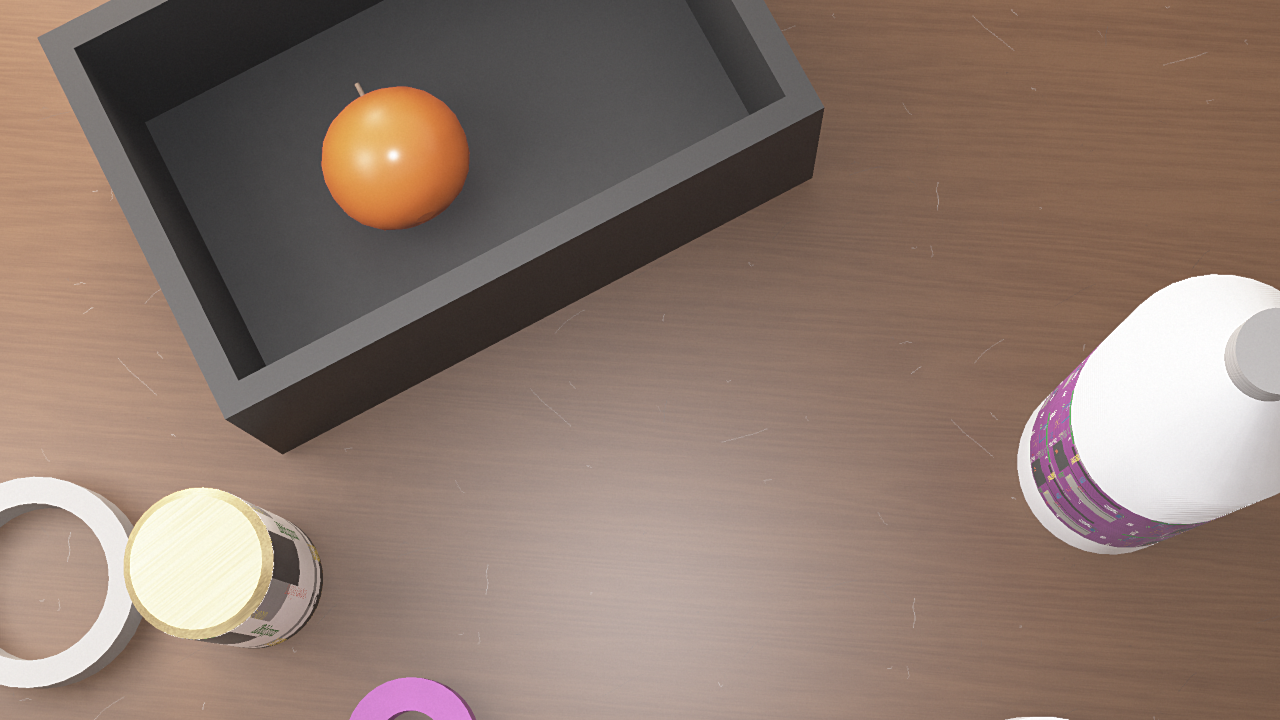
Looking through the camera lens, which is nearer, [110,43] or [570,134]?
[110,43]

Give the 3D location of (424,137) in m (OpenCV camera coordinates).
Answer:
(-0.103, -0.106, 0.966)

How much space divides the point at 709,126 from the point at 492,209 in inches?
4.64

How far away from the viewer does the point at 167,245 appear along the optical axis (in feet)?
2.984

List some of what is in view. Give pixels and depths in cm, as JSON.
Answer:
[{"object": "bottle", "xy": [1162, 420], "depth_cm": 74.4}]

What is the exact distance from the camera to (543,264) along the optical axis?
92.0 cm

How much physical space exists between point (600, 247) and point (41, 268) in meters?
0.301

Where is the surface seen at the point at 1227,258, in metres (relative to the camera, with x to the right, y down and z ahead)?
(0.293, -0.051, 1.012)

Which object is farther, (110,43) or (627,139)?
(627,139)

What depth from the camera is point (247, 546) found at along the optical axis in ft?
2.895

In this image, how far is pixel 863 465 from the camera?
1.001 meters

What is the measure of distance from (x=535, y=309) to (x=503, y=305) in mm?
42

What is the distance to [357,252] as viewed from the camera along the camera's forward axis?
3.367 ft

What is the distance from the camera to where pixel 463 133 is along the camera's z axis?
99.2 centimetres

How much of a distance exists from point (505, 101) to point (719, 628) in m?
0.288

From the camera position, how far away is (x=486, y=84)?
1039 millimetres

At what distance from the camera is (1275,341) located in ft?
2.266

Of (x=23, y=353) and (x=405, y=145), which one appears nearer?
(x=405, y=145)
